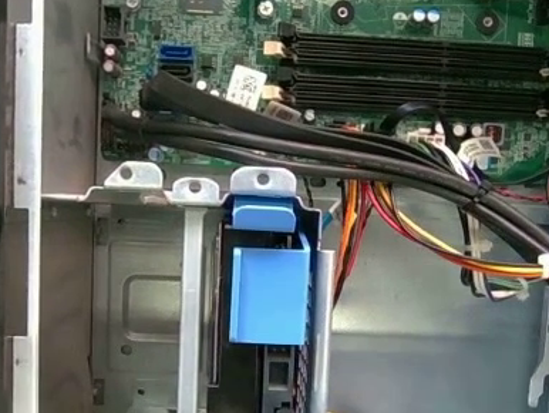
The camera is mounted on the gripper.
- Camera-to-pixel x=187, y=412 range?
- 15.3 cm.
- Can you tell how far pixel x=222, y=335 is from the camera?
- 15.3 cm.
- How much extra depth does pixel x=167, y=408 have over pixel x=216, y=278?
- 14.1 cm.
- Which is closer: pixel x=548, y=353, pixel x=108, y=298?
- Pixel x=548, y=353.
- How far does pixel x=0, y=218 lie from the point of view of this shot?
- 13.2 cm.
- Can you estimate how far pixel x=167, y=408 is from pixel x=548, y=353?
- 19.4 cm.
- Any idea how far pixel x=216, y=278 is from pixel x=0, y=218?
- 5.7 cm.
